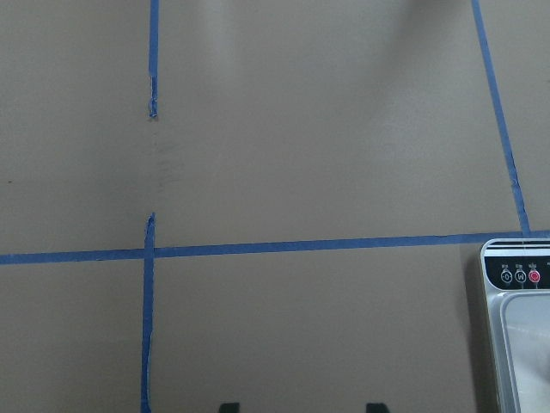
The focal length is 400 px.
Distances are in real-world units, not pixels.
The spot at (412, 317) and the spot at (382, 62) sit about 292 millimetres from each other.
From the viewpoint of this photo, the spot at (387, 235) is 423 millimetres away.
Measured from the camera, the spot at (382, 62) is 474 millimetres away.
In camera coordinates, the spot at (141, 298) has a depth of 392 millimetres.
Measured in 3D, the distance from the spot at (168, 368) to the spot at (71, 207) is 189 millimetres.
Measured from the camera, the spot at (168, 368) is 378 millimetres away.
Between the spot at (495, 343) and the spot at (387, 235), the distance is 142 millimetres.
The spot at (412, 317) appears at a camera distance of 403 millimetres.
